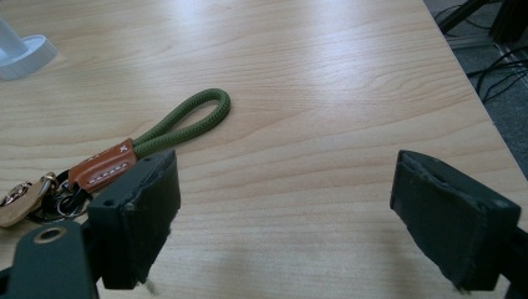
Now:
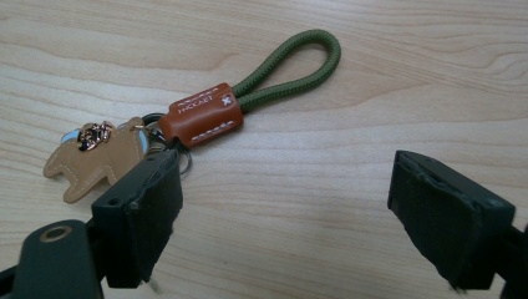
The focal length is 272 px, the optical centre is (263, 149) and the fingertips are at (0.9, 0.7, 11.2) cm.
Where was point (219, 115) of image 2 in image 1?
[115, 160]
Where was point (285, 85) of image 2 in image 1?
[178, 131]
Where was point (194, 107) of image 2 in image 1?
[97, 158]
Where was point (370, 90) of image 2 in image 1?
[258, 124]
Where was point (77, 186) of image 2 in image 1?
out of view
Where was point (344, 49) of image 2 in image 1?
[236, 99]
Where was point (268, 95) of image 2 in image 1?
[161, 140]
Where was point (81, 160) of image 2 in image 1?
out of view
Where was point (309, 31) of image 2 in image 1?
[204, 91]
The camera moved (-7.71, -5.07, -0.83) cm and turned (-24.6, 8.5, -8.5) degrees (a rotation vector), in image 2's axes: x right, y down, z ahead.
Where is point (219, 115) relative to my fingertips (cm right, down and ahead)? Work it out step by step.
Match in image 1: (115, 160)
Lens distortion: small
Corrected for the turn = (115, 160) rotated by (24.6, -8.5, 8.5) degrees = (47, 0)
Disparity in x = 47 − 219 = -172 px
Pixels from centre = 47 − 263 = -216 px
Depth = (focal length × move right − pixels from centre × move ahead) ÷ disparity = (272 × (-7.71) − (-216) × (-0.83)) ÷ (-172) = (-2097.12 − 179.28) ÷ (-172) = -2276.4 ÷ (-172) = 13.2 cm
Right of the camera = (x − centre x) × depth ÷ focal length = (219 − 263) × 13.2 ÷ 272 = -2.1 cm
Down from the camera = (y − centre y) × depth ÷ focal length = (115 − 149) × 13.2 ÷ 272 = -1.6 cm
Offset = (right, down, depth) − fingertips = (-2.1, -1.6, 13.2) − (0.9, 0.7, 11.2) = (-3.0, -2.3, 2.0) cm
Would closing now pinch that exact spot? no
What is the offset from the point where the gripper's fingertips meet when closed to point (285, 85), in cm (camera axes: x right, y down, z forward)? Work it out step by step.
Match in image 1: (178, 131)
Lens distortion: small
Corrected for the turn = (178, 131) rotated by (24.6, -8.5, 8.5) degrees = (128, -23)
Disparity in x = 128 − 285 = -157 px
Pixels from centre = 128 − 263 = -135 px
Depth = (focal length × move right − pixels from centre × move ahead) ÷ disparity = (272 × (-7.71) − (-135) × (-0.83)) ÷ (-157) = (-2097.12 − 112.05) ÷ (-157) = -2209.17 ÷ (-157) = 14.1 cm
Right of the camera = (x − centre x) × depth ÷ focal length = (285 − 263) × 14.1 ÷ 272 = 1.1 cm
Down from the camera = (y − centre y) × depth ÷ focal length = (85 − 149) × 14.1 ÷ 272 = -3.3 cm
Offset = (right, down, depth) − fingertips = (1.1, -3.3, 14.1) − (0.9, 0.7, 11.2) = (0.2, -4.0, 2.9) cm
Would closing now pinch that exact spot? no
